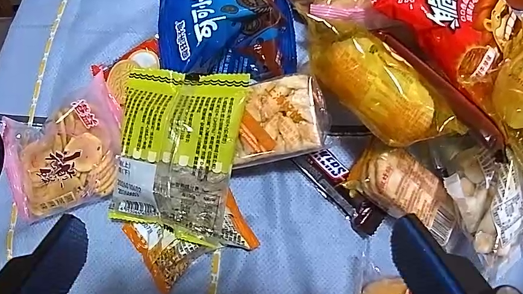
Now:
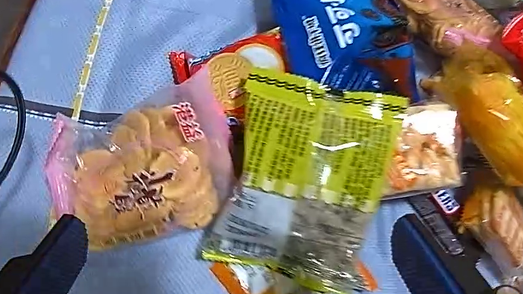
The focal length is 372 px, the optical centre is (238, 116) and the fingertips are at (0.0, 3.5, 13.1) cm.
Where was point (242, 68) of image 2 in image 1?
[133, 70]
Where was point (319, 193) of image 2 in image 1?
[173, 158]
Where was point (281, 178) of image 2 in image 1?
[145, 148]
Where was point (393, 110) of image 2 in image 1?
[237, 85]
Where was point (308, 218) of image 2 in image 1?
[169, 178]
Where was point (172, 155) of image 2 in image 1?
[79, 139]
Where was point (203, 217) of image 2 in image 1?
[108, 185]
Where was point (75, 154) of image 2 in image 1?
[20, 147]
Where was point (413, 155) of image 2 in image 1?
[271, 123]
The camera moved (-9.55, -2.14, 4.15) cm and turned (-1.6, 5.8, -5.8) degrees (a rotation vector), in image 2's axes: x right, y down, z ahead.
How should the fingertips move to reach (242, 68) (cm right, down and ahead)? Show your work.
Same point in image 1: (133, 70)
Lens distortion: small
With the camera's turn undone = (133, 70) rotated by (1.6, -5.8, 5.8) degrees = (97, 45)
Disparity in x = 97 − 242 = -145 px
Pixels from centre = 97 − 238 = -141 px
Depth = (focal length × move right − pixels from centre × move ahead) ÷ disparity = (372 × (-9.55) − (-141) × 4.15) ÷ (-145) = (-3552.6 − (-585.15)) ÷ (-145) = -2967.45 ÷ (-145) = 20.5 cm
Right of the camera = (x − centre x) × depth ÷ focal length = (242 − 238) × 20.5 ÷ 372 = 0.2 cm
Down from the camera = (y − centre y) × depth ÷ focal length = (68 − 116) × 20.5 ÷ 372 = -2.6 cm
Offset = (right, down, depth) − fingertips = (0.2, -2.6, 20.5) − (0.0, 3.5, 13.1) = (0.2, -6.1, 7.4) cm
Between the fingers? no
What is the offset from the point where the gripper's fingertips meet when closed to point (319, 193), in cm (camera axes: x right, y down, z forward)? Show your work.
Same point in image 1: (173, 158)
Lens distortion: small
With the camera's turn undone = (173, 158) rotated by (1.6, -5.8, 5.8) degrees = (130, 140)
Disparity in x = 130 − 319 = -189 px
Pixels from centre = 130 − 238 = -108 px
Depth = (focal length × move right − pixels from centre × move ahead) ÷ disparity = (372 × (-9.55) − (-108) × 4.15) ÷ (-189) = (-3552.6 − (-448.2)) ÷ (-189) = -3104.4 ÷ (-189) = 16.4 cm
Right of the camera ≈ 3.7 cm
Down from the camera ≈ 3.5 cm
Offset = (right, down, depth) − fingertips = (3.7, 3.5, 16.4) − (0.0, 3.5, 13.1) = (3.7, 0.0, 3.3) cm
Between the fingers? no
